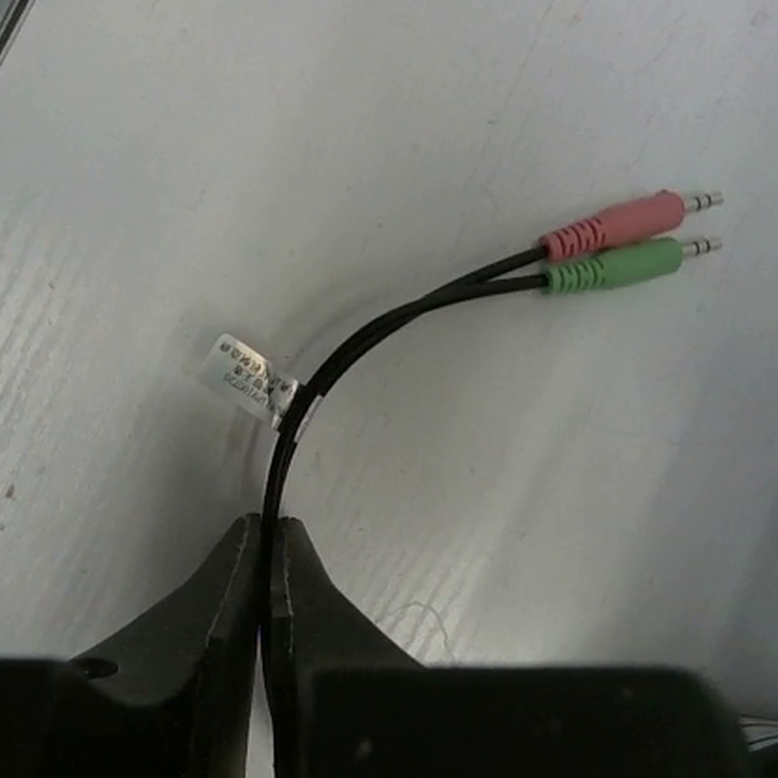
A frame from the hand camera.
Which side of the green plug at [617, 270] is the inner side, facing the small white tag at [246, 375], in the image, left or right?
Left
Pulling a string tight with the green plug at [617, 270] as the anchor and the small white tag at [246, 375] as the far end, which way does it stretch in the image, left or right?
Left
